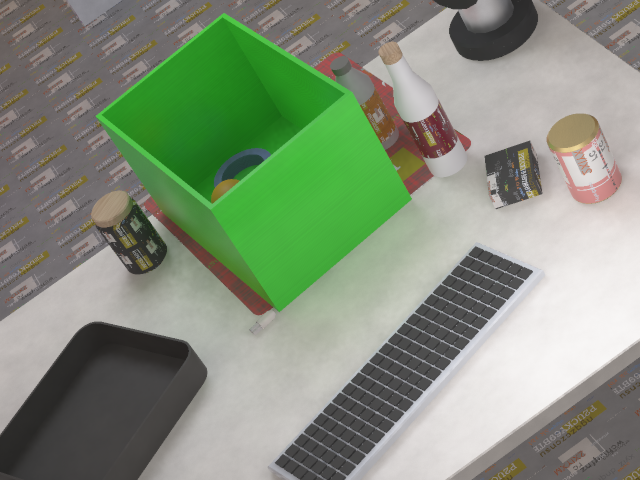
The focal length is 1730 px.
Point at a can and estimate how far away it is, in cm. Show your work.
Position in the image: (584, 158)
Edge pixels: (565, 117), (604, 199)
Size in the image = √((604 - 565)² + (199 - 117)²) = 91 px
True size ≈ 12.5 cm
Distance from the camera = focal length × true size / size in the image = 1730 × 12.5 / 91 = 237.6 cm
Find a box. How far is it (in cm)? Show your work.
Position in the image: (513, 175)
Edge pixels: (487, 183), (538, 166)
Size in the image = √((538 - 487)² + (183 - 166)²) = 54 px
True size ≈ 7.6 cm
Distance from the camera = focal length × true size / size in the image = 1730 × 7.6 / 54 = 243.5 cm
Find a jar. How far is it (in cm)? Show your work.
Position in the image: (129, 232)
Edge pixels: (103, 196), (155, 268)
Size in the image = √((155 - 103)² + (268 - 196)²) = 89 px
True size ≈ 13.9 cm
Distance from the camera = focal length × true size / size in the image = 1730 × 13.9 / 89 = 270.2 cm
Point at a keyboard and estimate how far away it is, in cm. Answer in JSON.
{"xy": [409, 368], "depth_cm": 229.7}
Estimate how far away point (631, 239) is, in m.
2.31
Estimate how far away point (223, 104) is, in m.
2.76
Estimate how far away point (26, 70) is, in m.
4.61
